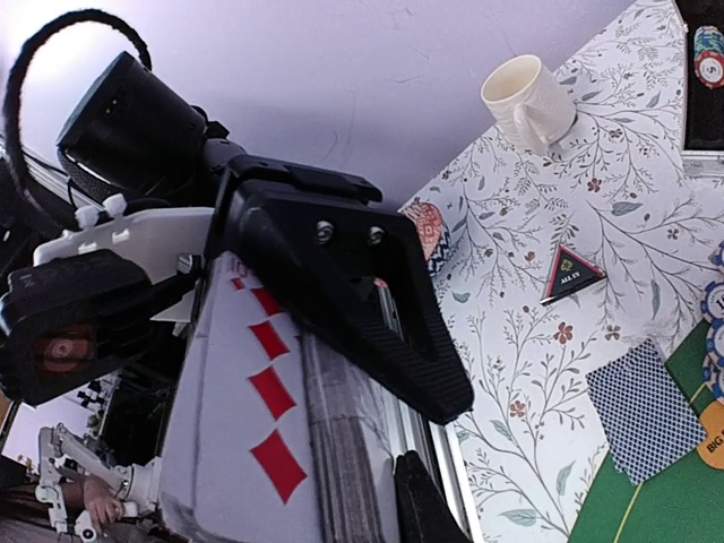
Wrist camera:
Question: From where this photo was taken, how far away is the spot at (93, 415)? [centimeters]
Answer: 273.1 cm or so.

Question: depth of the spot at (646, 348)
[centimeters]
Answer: 23.2 cm.

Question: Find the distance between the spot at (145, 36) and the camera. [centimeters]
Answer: The camera is 44.3 cm from the spot at (145, 36).

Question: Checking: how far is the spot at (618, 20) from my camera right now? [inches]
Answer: The camera is 16.4 in from the spot at (618, 20).

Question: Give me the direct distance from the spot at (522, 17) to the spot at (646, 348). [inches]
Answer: That's roughly 20.6 in.

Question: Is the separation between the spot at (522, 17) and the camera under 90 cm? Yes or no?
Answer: Yes.

